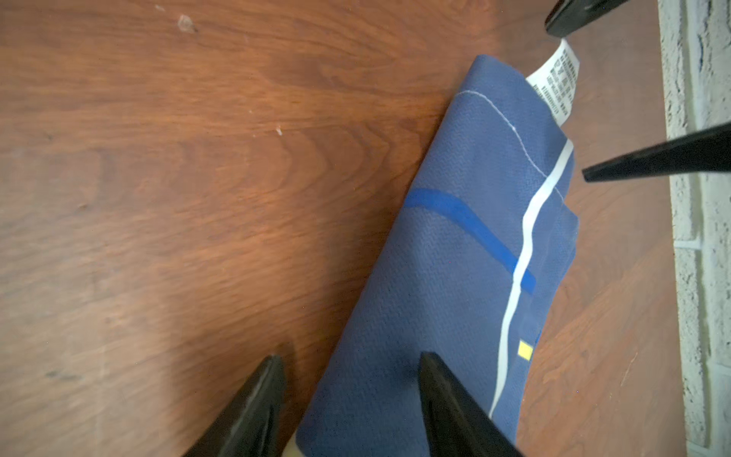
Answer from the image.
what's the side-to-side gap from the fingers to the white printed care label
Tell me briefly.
Around 14.1 centimeters right.
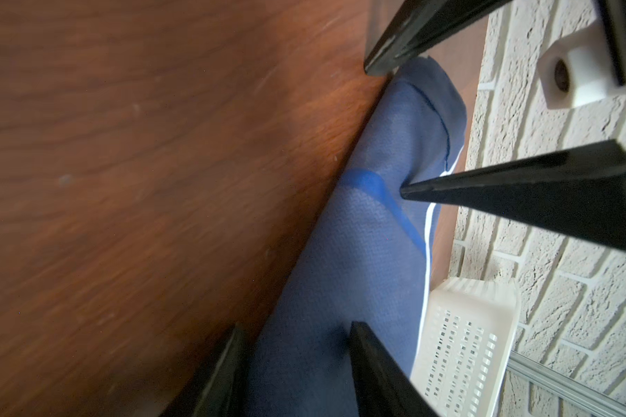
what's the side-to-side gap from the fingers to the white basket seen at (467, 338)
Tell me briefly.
Around 23.1 centimeters right.
